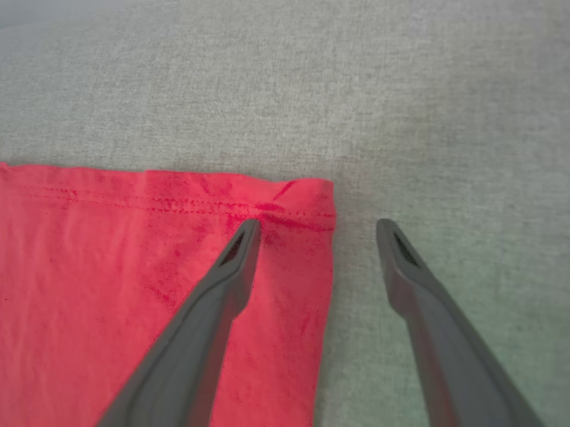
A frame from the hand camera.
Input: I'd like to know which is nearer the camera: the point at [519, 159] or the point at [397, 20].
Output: the point at [519, 159]
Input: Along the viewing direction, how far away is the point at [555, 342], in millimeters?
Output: approximately 97 millimeters
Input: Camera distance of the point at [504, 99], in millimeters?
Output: approximately 112 millimeters
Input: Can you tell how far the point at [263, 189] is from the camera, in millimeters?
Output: approximately 133 millimeters
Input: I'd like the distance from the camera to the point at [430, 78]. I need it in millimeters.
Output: approximately 122 millimeters
